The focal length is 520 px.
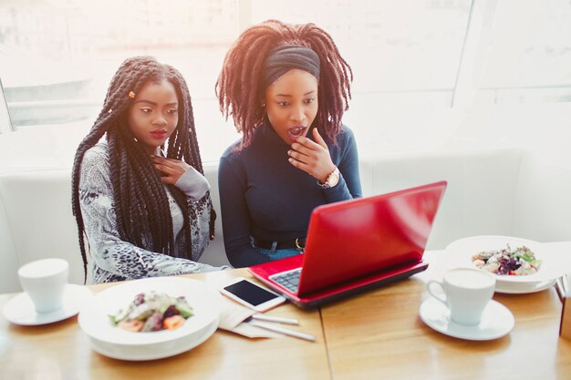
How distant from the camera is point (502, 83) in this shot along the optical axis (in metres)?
3.12

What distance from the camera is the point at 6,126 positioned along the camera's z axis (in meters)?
2.49

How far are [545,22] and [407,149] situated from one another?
156 cm

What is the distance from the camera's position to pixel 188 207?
1594 millimetres

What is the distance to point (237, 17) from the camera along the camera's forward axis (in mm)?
2502

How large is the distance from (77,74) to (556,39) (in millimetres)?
2649

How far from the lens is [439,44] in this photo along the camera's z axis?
3.00 m

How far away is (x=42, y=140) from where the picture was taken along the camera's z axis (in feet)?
8.21

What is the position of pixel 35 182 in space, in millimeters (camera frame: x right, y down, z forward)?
(-822, -24, 1709)

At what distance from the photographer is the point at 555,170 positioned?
197cm

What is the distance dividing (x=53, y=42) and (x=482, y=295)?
2.34 m

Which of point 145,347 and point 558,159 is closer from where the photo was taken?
point 145,347

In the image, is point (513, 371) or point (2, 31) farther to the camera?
point (2, 31)

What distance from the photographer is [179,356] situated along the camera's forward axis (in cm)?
85

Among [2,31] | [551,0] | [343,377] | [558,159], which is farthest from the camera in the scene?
[551,0]

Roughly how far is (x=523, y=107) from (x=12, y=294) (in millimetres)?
2540

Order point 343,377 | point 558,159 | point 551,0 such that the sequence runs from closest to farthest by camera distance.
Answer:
point 343,377 < point 558,159 < point 551,0

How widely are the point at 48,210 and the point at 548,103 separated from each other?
2559 mm

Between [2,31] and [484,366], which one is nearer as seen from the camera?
[484,366]

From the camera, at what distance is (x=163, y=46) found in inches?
103

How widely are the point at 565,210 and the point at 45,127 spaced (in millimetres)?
2345

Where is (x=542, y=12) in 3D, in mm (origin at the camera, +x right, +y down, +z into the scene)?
(1435, -994, 2908)

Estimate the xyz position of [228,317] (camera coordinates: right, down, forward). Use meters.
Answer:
(-0.10, 0.23, 0.94)
